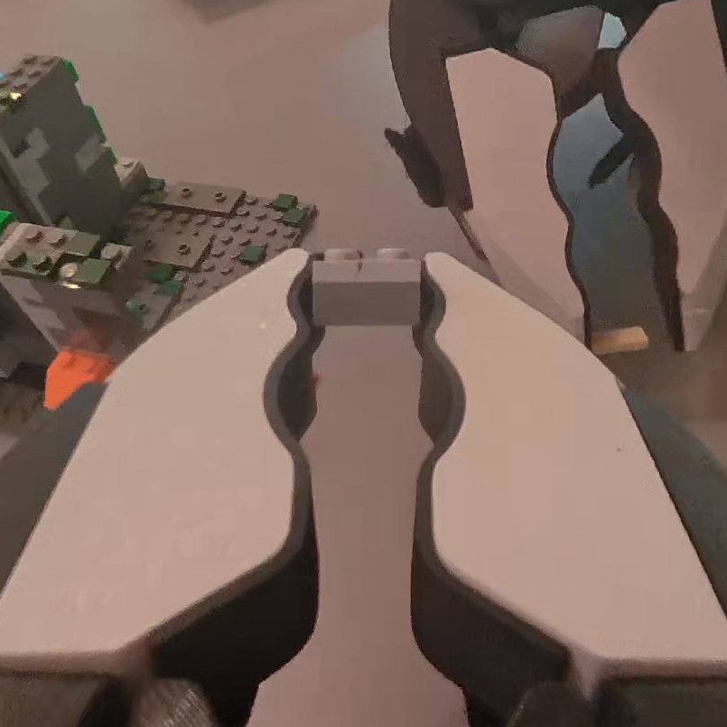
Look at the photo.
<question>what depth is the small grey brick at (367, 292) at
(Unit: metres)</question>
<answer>About 0.107 m.</answer>
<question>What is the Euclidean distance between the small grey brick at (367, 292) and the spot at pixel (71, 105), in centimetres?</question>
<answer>About 21.5 cm.</answer>
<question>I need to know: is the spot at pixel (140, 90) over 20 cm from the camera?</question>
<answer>Yes.</answer>
